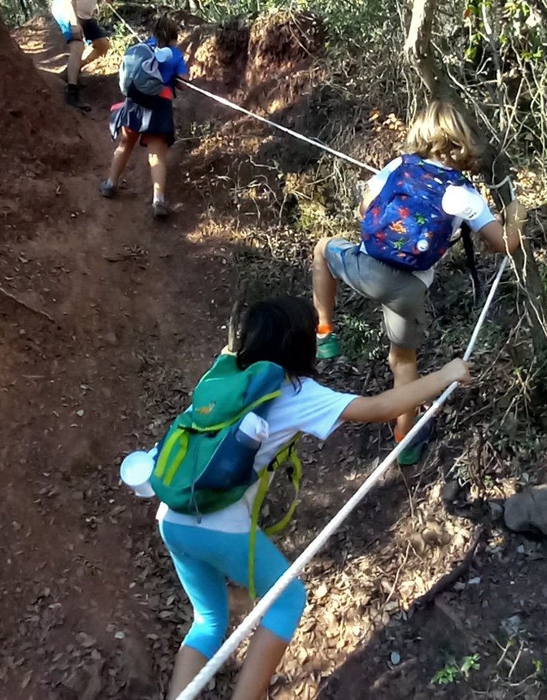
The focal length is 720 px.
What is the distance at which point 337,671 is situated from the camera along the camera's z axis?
9.82 ft

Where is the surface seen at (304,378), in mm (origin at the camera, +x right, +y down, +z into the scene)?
(99, 94, 2355)

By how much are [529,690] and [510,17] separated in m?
3.29

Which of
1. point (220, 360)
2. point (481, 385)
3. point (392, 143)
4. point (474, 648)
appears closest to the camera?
point (220, 360)

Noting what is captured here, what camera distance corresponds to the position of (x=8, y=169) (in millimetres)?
5695

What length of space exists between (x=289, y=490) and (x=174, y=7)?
25.1 feet

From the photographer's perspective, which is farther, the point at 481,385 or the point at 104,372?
the point at 104,372

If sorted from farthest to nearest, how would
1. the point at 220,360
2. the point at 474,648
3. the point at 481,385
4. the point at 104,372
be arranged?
the point at 104,372 → the point at 481,385 → the point at 474,648 → the point at 220,360

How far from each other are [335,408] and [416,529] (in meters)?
1.40

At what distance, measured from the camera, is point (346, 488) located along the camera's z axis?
3.93m

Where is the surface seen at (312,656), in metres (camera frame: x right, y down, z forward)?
(0.16, 1.31, 3.09)

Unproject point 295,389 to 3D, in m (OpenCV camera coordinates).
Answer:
(0.07, 0.13, 2.31)

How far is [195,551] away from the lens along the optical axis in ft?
7.83

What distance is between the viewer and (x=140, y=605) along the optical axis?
3.34 metres

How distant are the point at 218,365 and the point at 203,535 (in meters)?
0.55

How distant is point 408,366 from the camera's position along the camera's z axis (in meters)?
3.51

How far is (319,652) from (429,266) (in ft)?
5.67

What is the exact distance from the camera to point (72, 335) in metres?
4.69

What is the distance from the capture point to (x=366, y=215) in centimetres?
319

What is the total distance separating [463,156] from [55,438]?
260cm

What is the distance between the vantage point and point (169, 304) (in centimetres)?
532

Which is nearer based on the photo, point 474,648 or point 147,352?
point 474,648

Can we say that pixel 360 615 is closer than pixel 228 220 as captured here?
Yes
